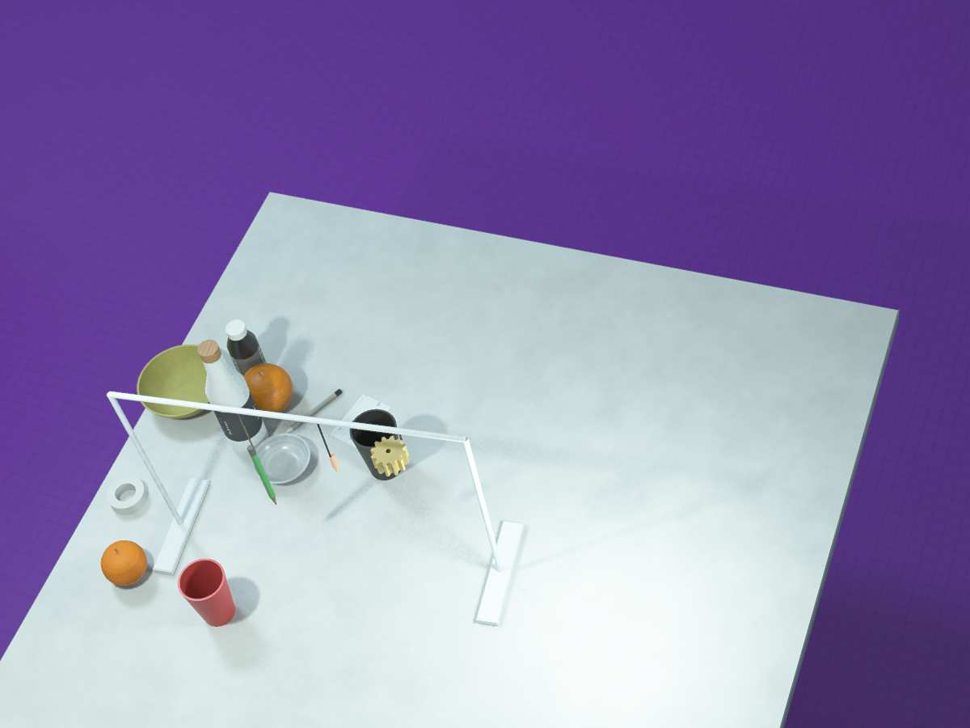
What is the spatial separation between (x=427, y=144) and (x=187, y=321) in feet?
2.34

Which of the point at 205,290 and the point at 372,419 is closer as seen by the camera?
the point at 372,419

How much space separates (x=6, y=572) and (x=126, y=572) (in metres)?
1.11

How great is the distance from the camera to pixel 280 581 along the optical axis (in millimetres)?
2357

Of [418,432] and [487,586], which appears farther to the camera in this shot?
[487,586]

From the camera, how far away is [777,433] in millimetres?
2387

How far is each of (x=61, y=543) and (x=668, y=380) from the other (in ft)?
4.90

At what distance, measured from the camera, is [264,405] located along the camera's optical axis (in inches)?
98.03

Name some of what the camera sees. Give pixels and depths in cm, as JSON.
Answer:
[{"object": "cup", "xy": [207, 591], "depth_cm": 233.3}, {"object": "bottle", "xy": [230, 394], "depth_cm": 238.4}]

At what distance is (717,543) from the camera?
2.29m

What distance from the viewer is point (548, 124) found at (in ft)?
12.79

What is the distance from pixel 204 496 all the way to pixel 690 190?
1.64 m

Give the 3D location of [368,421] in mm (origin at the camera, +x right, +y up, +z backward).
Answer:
(-170, -83, -2403)

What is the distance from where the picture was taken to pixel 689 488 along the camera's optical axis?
2.35 m

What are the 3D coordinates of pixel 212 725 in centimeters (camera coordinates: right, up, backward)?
(-36.7, -48.8, -223.6)

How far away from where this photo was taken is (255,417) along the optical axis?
8.048ft

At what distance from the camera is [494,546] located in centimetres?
224.5

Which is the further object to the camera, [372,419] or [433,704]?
[372,419]
